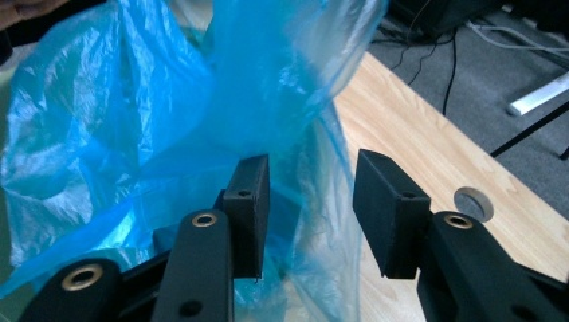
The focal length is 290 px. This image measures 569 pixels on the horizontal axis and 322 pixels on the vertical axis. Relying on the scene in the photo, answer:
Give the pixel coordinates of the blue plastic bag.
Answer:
(133, 108)

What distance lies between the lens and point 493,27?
166.2 cm

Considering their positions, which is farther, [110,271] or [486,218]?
[486,218]

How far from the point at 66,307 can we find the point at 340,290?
290 mm

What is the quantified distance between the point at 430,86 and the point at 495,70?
40.9 cm

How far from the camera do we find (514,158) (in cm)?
117.6

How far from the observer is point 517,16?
1713 millimetres

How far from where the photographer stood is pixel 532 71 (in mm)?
1481

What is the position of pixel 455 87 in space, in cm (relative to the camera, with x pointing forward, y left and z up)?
(139.0, -82.3, 34.9)

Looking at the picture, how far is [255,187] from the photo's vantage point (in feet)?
0.249

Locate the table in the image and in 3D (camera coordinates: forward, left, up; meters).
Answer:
(416, 153), at (0.411, -0.187, 0.010)

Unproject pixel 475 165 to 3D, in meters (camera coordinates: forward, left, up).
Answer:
(0.405, -0.268, -0.007)

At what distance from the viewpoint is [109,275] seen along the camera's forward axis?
5.4cm

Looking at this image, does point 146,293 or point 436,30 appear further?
point 436,30

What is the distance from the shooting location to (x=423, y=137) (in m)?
0.428

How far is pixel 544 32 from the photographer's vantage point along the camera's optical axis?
1.639 m

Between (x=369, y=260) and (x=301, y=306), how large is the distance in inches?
3.66

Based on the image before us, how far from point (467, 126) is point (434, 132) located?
1.012 m

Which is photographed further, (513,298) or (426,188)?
(426,188)
